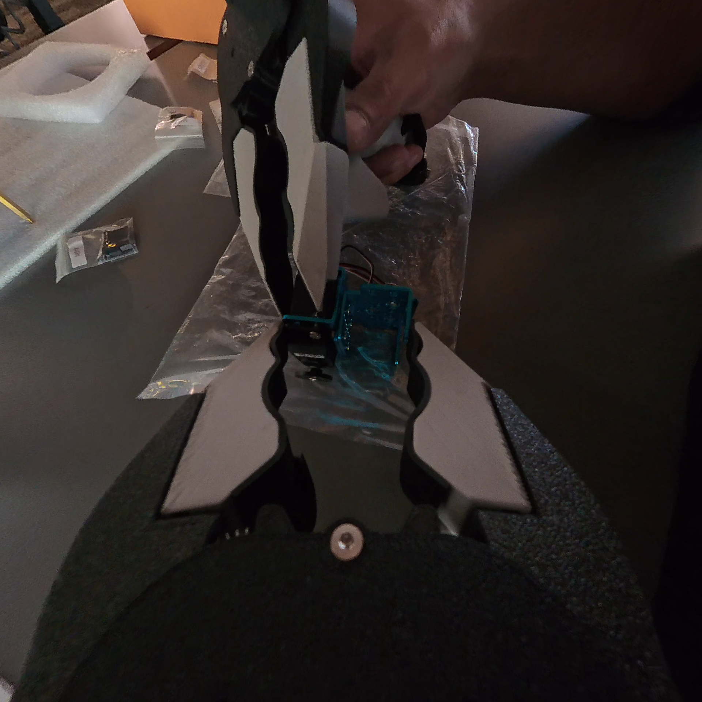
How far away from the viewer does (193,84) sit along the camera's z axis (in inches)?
12.44

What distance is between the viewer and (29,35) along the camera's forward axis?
1.219 meters

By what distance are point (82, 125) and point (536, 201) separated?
42.4cm

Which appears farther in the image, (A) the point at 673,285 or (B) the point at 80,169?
(B) the point at 80,169

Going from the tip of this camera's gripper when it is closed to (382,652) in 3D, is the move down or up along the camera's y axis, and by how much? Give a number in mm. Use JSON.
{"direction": "down", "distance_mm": 55}

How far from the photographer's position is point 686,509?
5.62 inches

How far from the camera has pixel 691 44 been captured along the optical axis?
0.631ft

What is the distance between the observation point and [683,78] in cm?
21.0

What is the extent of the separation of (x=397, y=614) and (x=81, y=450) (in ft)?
0.675

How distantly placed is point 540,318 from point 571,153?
0.560ft

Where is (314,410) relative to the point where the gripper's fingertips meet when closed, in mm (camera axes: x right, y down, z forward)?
(-21, 49, 20)

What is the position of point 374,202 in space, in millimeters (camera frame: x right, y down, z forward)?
(12, -75, 149)

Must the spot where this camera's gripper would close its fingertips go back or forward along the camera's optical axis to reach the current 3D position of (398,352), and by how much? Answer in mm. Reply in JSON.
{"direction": "forward", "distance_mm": 23}

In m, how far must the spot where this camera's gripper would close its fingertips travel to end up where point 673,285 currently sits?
0.221

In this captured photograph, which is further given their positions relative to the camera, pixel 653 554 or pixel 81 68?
pixel 81 68

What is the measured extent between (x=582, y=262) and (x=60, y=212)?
406mm

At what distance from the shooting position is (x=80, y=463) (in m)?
0.167

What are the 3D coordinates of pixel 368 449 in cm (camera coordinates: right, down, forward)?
(0.9, 5.5, 16.4)

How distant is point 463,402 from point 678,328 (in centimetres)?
19.9

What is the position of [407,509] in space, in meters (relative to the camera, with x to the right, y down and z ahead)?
(0.029, 0.081, 0.151)

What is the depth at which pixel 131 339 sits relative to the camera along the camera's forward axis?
19.7cm

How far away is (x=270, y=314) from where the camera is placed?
20.0 centimetres

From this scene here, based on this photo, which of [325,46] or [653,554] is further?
[653,554]

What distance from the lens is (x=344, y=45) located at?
107mm

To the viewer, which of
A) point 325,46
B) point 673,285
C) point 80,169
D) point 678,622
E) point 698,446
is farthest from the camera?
point 80,169

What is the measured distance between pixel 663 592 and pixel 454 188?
0.269 meters

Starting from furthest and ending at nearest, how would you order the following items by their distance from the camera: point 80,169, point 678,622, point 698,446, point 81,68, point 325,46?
point 81,68 > point 80,169 > point 698,446 > point 678,622 > point 325,46
